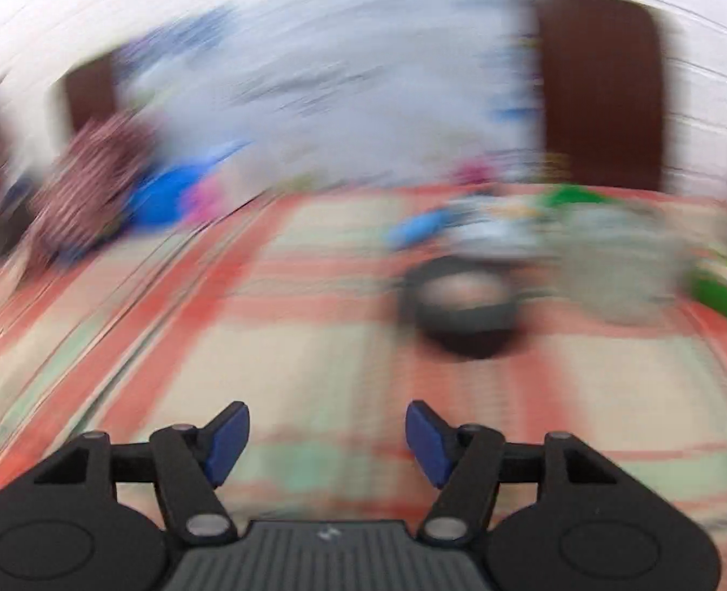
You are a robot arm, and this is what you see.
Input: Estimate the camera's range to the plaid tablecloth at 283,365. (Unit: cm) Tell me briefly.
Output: The range from the camera to the plaid tablecloth at 283,365 is 19.4 cm.
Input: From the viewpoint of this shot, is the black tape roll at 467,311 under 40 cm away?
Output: Yes.
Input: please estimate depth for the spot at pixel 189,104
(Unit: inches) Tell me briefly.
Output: The spot at pixel 189,104 is at a depth of 16.4 in.
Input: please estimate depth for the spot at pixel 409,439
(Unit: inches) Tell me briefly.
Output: Looking through the camera, the spot at pixel 409,439 is about 5.1 in away.
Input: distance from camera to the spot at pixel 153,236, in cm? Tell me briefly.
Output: The range from the camera to the spot at pixel 153,236 is 37.1 cm.
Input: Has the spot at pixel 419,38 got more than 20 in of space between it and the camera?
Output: No.
